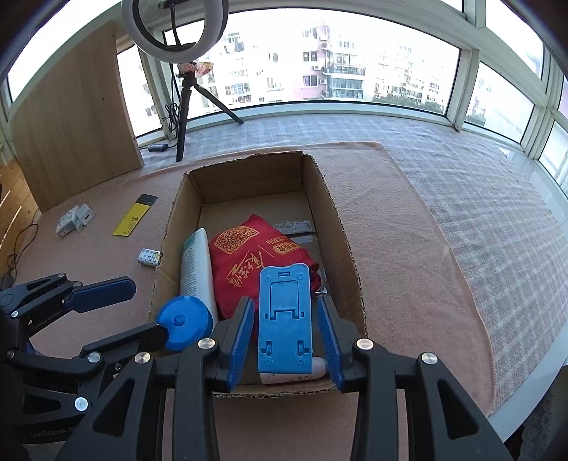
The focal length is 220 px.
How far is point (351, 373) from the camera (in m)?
0.068
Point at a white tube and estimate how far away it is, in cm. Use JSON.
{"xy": [318, 364], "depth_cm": 16.1}
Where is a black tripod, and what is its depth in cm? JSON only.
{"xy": [190, 80], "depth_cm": 32.5}
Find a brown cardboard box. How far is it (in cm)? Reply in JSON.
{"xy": [280, 188], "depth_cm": 30.3}
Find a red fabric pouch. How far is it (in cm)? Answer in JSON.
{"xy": [253, 245], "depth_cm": 19.9}
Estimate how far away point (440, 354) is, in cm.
17.1
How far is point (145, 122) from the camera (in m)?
0.462
